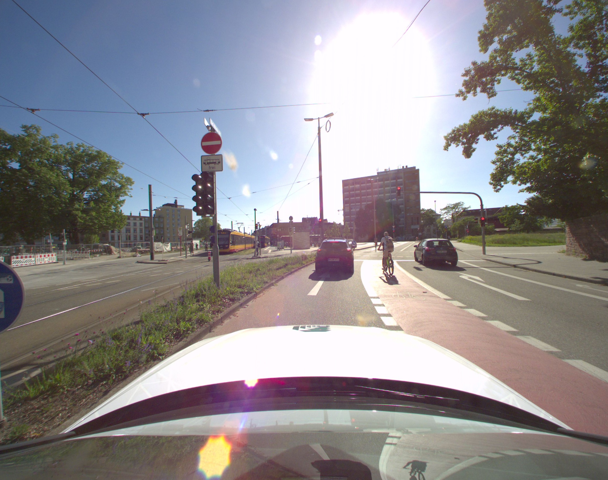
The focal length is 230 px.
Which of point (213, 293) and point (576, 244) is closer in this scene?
point (213, 293)

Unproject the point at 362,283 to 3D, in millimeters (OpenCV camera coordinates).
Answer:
(1893, 1522, 7860)

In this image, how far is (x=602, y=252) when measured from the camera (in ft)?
38.1

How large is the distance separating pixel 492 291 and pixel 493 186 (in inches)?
435

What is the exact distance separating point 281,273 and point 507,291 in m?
7.19

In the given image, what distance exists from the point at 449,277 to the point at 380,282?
297 centimetres

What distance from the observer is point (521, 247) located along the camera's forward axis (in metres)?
23.7

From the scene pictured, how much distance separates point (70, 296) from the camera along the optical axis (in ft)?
23.4

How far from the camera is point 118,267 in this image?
16856 mm

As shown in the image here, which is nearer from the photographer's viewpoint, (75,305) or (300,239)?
(75,305)

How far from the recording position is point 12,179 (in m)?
32.1

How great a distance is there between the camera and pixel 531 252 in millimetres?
17856

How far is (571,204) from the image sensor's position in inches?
587

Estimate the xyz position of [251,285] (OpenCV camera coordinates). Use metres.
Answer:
(-1.60, 1.32, 6.45)

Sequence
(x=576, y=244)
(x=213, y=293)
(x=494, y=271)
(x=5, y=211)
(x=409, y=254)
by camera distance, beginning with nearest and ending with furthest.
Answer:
(x=213, y=293), (x=494, y=271), (x=576, y=244), (x=409, y=254), (x=5, y=211)

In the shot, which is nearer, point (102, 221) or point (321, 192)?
point (321, 192)

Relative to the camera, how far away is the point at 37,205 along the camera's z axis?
1326 inches

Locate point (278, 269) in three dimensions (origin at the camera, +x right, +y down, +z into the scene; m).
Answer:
(-1.37, 1.41, 10.55)

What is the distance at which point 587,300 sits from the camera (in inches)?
216

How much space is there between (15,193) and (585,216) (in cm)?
6051

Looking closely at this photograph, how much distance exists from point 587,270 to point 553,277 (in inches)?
84.4

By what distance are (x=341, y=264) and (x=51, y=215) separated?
167 ft

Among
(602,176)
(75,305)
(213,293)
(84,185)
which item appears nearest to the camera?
(213,293)
